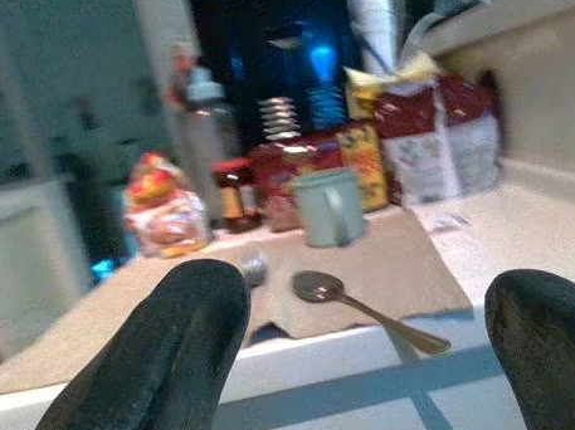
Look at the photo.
Is a spoon in the frame? True or false? -> True
Find the depth of the spot at pixel (230, 167). Report lengths in centimetres. -> About 77.6 cm
Camera-wise, the spot at pixel (237, 288) or the beige mat located at (108, 301), which is closer? -> The spot at pixel (237, 288)
If you stretched a string from the spot at pixel (388, 155) straight to the spot at pixel (181, 73), how long would it be in centimetres? -> About 35.2 cm
